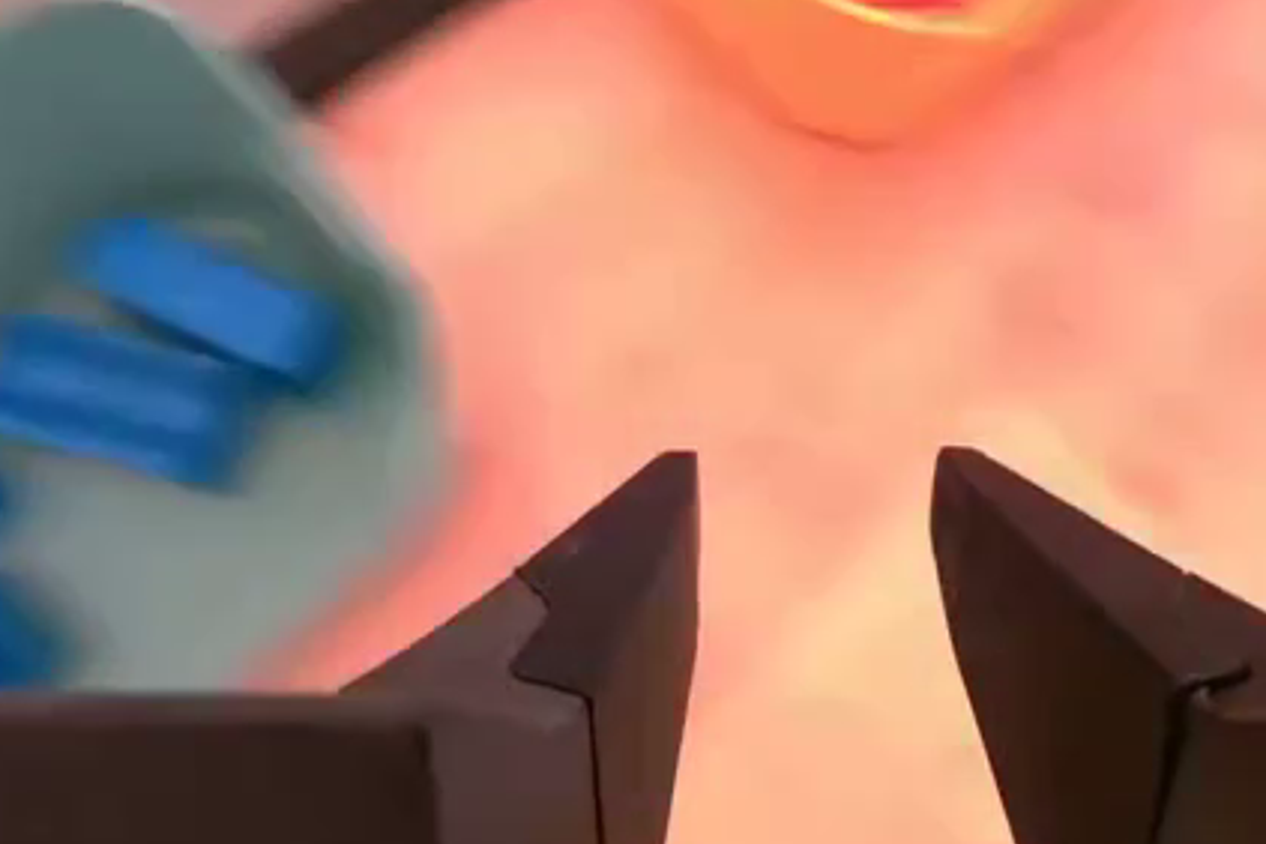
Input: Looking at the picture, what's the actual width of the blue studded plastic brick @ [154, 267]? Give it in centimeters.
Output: 2.2
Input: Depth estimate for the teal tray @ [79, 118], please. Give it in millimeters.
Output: 226
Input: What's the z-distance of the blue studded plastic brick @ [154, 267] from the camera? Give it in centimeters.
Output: 24.7
